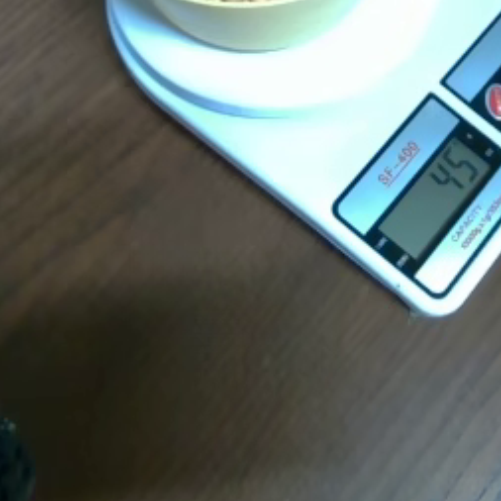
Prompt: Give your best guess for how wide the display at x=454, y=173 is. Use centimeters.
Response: 1.9 cm

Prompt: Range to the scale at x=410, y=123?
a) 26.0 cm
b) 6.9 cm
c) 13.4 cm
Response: a

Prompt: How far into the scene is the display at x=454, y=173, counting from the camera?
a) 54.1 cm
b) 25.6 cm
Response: b

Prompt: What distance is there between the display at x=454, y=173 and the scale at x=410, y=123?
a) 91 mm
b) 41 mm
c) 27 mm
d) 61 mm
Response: c

